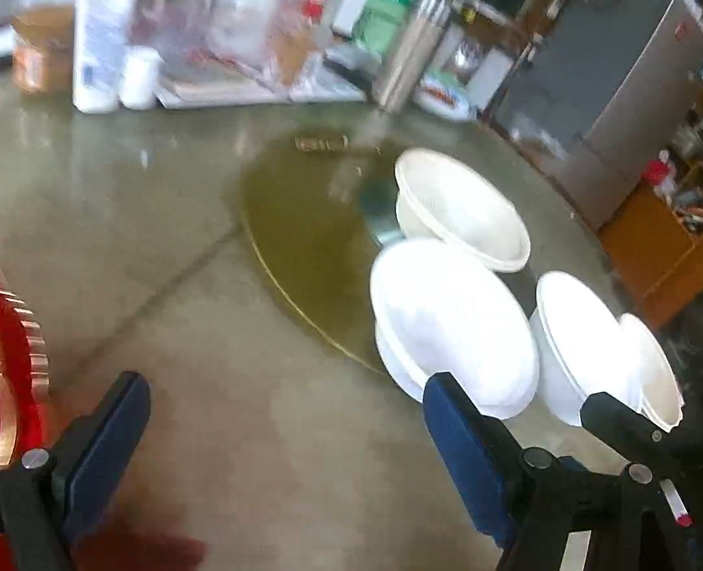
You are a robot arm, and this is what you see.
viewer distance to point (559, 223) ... 0.64 meters
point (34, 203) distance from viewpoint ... 0.22 meters
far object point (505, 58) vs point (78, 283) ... point (505, 58)
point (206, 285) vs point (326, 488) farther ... point (206, 285)
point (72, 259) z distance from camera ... 0.22 meters
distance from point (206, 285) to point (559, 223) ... 0.62 meters
